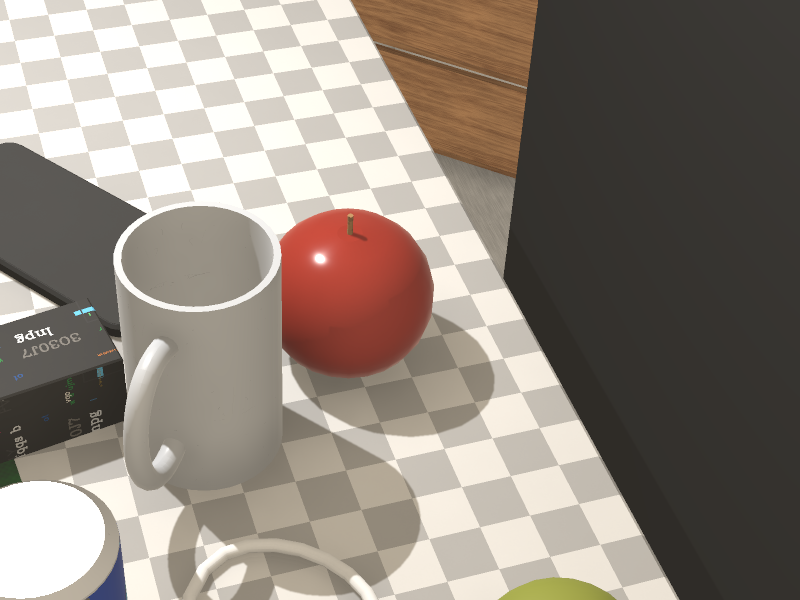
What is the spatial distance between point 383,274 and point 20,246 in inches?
7.85

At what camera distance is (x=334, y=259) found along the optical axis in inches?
26.35

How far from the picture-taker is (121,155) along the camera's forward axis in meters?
0.826

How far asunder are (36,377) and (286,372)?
0.390 feet

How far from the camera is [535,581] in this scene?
22.50 inches

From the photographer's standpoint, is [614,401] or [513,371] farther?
[614,401]

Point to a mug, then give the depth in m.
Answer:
[201, 346], 0.603 m

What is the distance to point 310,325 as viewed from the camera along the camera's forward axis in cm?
67.1

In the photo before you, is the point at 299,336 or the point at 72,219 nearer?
the point at 299,336

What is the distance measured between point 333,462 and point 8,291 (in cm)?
18.9

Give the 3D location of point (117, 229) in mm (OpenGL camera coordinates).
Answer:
(-140, 35, -770)

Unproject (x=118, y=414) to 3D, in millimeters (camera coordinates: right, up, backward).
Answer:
(-124, -51, -683)

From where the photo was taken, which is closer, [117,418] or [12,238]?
[117,418]

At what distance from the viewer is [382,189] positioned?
0.816m

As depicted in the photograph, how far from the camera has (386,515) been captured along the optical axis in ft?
2.156

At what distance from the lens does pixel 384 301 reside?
2.194 ft

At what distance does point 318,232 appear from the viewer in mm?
681

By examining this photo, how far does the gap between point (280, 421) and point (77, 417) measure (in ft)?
0.289
